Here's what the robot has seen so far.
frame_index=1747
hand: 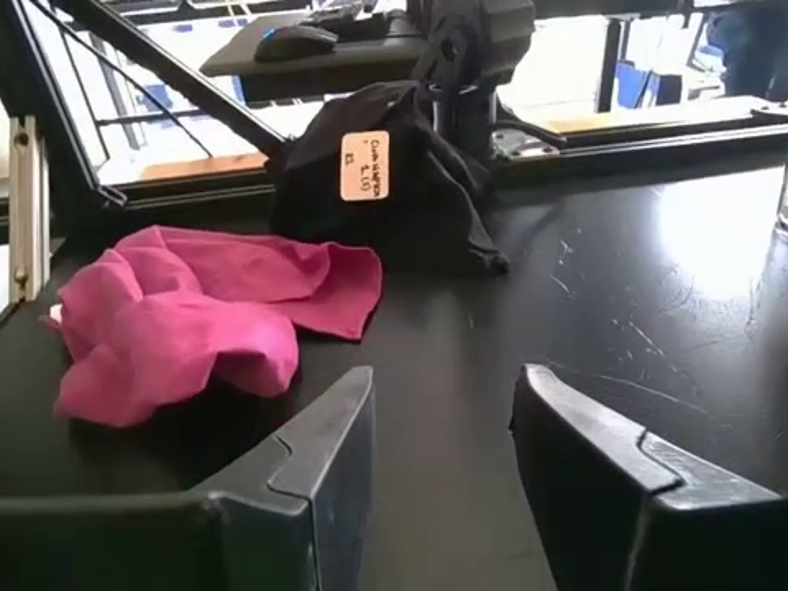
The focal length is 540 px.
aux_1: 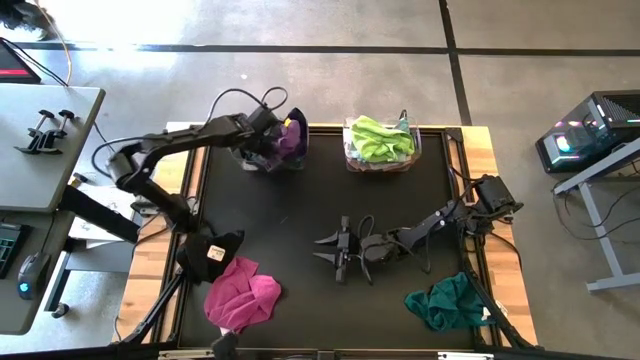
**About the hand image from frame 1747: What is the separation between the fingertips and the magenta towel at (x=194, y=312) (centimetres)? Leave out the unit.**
19.4

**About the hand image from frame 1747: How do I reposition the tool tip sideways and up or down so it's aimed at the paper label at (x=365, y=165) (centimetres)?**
left 3.5 / up 1.1

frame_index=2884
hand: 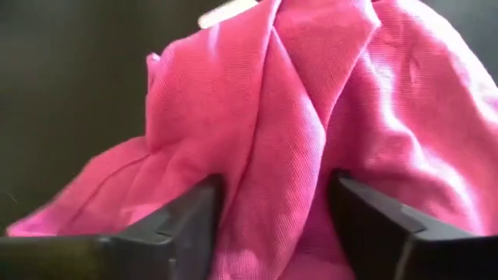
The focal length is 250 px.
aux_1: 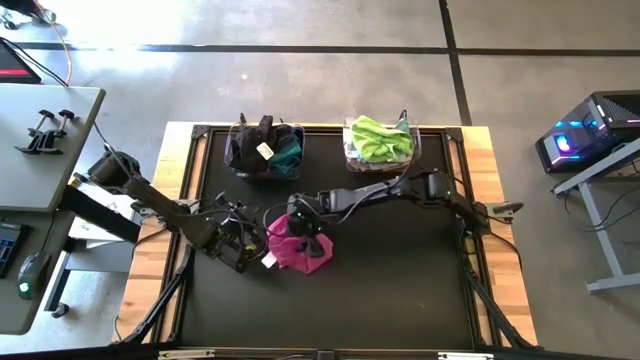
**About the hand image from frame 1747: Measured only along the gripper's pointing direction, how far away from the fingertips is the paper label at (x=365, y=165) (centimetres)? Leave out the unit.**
29.4

